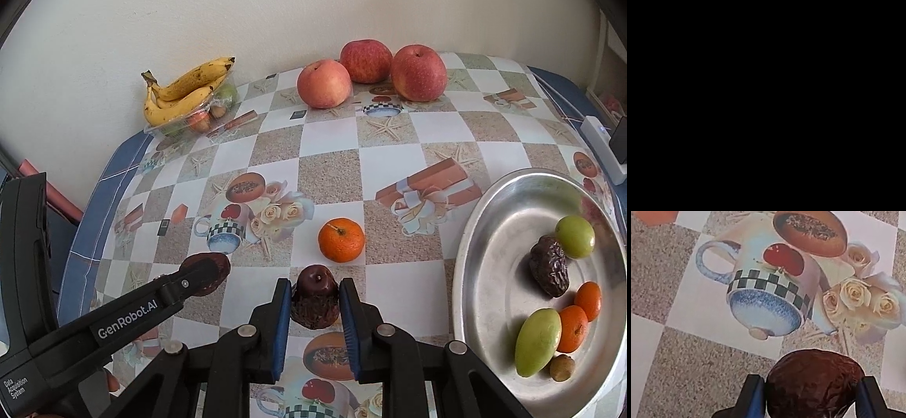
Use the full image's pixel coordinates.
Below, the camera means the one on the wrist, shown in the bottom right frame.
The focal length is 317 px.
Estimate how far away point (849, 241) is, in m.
0.218
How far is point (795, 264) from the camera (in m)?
0.198
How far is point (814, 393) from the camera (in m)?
0.108
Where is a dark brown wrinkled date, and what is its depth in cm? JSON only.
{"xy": [813, 394], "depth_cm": 10.8}
